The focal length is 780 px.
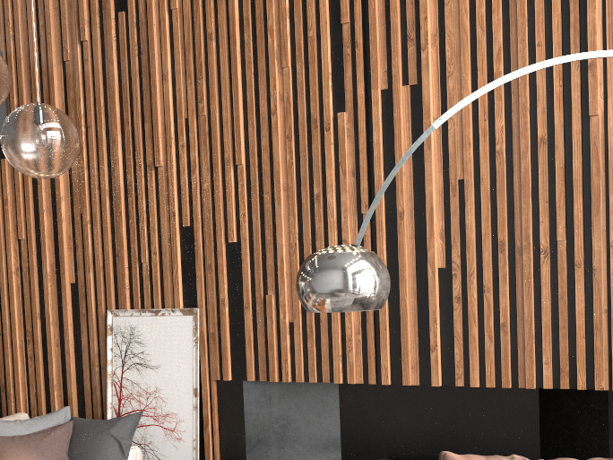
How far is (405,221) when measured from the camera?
4.24 m

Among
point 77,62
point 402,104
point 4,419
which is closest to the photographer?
point 402,104

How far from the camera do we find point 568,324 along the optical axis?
382 centimetres

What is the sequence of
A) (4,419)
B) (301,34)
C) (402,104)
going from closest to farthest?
(402,104), (301,34), (4,419)

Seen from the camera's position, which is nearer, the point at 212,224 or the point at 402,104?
the point at 402,104

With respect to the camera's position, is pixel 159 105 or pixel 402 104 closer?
pixel 402 104

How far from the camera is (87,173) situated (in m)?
5.36

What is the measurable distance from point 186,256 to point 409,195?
4.99 feet

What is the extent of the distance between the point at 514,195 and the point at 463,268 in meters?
0.46

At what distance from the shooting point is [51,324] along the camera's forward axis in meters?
5.46

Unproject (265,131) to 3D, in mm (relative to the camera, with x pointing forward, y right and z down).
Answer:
(4694, -233, -565)

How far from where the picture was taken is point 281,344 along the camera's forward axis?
457cm

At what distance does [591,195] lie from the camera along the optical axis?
381 cm

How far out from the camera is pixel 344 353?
4.41 m

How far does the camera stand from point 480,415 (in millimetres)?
4465

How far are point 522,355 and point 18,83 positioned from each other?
152 inches

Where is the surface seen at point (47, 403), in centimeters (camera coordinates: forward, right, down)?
(550, -181, 122)

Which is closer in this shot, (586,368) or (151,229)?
(586,368)

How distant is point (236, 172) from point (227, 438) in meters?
1.63

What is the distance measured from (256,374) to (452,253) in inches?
56.0

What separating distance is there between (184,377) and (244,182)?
1.25 metres

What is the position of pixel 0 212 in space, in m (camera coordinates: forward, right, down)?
(5.72, -2.14, -0.11)

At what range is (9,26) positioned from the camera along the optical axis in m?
5.69
